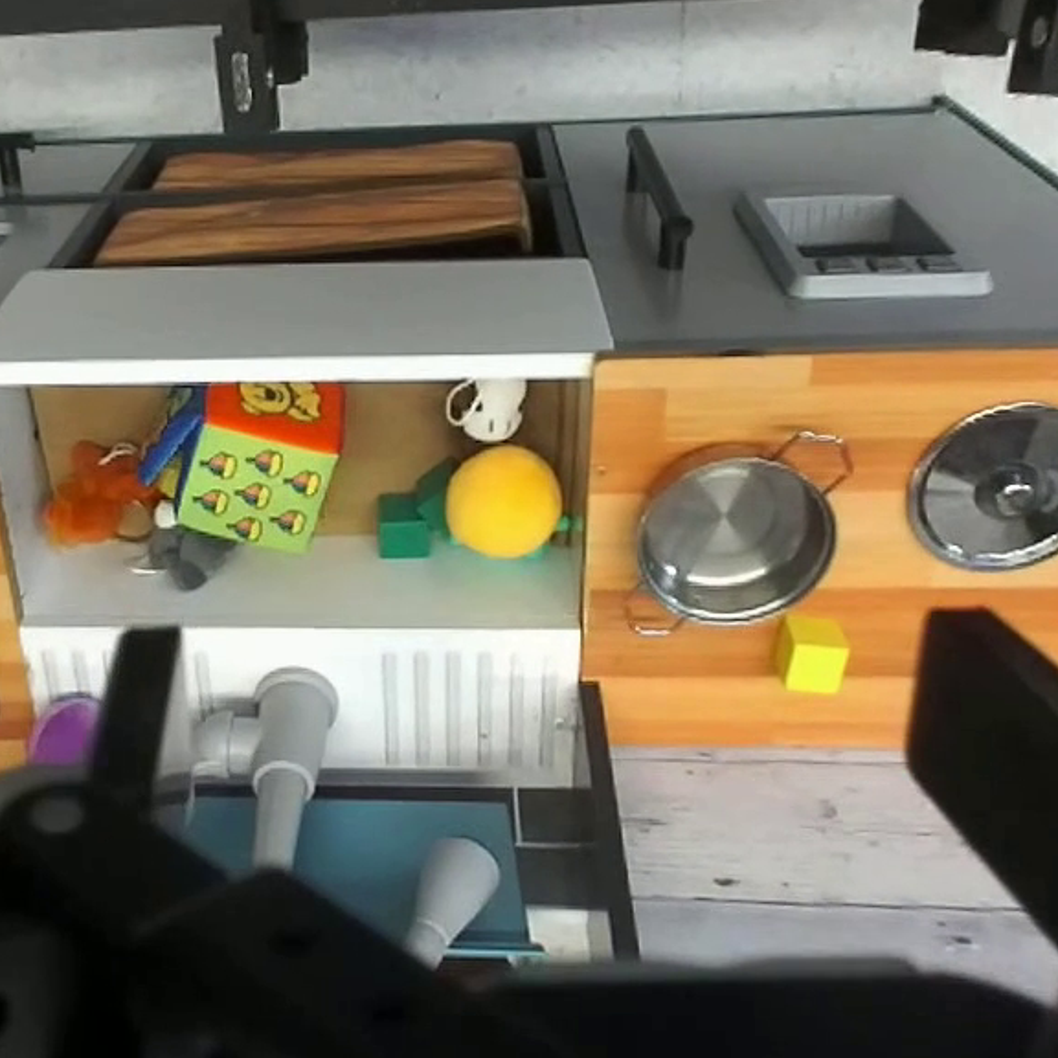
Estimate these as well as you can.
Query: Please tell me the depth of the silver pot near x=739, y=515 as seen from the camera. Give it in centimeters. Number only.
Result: 73.3
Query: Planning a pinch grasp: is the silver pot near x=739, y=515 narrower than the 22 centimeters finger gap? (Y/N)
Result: Y
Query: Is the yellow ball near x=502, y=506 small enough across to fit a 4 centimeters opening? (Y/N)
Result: N
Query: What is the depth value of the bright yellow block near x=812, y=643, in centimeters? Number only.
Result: 75.5
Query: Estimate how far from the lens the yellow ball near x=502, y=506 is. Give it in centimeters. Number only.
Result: 78.7
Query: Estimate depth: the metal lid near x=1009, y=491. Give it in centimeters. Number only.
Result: 72.7
